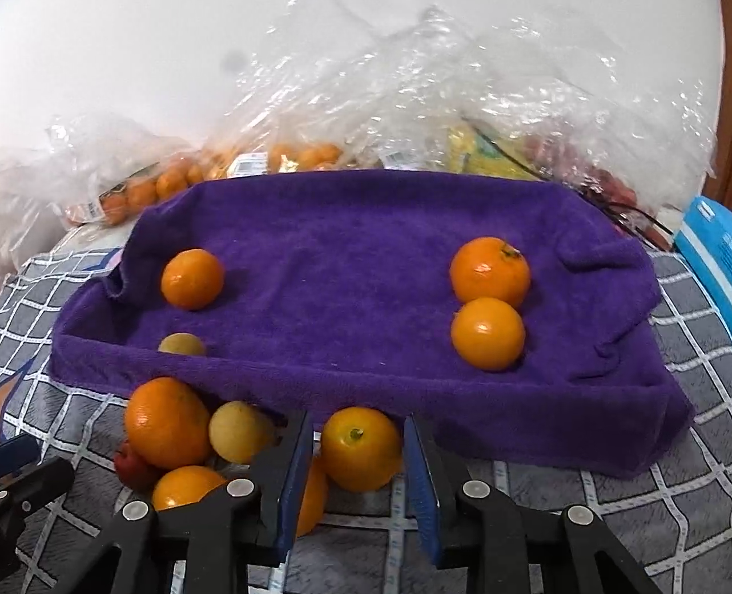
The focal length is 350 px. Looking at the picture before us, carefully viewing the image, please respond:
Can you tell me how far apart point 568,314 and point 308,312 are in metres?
0.157

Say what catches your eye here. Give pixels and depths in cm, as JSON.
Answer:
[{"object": "small yellow fruit", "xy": [181, 344], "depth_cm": 15.9}, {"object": "plastic bags", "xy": [409, 93], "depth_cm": 30.4}, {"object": "red fruit", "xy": [135, 467], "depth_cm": 11.6}, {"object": "purple towel", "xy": [352, 263], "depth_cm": 23.4}, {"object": "large orange", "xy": [167, 423], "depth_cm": 11.8}]

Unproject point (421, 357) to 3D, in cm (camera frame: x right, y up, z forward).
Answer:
(2.8, -3.0, 17.0)

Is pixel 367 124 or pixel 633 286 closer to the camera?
pixel 633 286

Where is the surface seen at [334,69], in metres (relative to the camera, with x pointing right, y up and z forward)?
(-0.031, 0.241, 0.313)

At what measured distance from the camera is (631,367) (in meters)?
0.134

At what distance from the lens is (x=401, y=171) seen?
0.275 metres

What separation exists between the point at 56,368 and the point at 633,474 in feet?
1.097

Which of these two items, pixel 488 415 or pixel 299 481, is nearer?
pixel 299 481

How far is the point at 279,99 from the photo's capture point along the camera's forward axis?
0.325 m

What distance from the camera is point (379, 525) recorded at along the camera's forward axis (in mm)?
114

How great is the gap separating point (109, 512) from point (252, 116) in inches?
14.77

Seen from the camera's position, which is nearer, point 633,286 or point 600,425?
point 600,425

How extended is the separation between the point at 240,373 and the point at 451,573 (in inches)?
4.45

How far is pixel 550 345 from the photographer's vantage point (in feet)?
0.562

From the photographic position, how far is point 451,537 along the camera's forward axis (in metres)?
0.060

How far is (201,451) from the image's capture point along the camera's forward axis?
0.123 meters

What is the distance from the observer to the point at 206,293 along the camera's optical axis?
0.203 metres
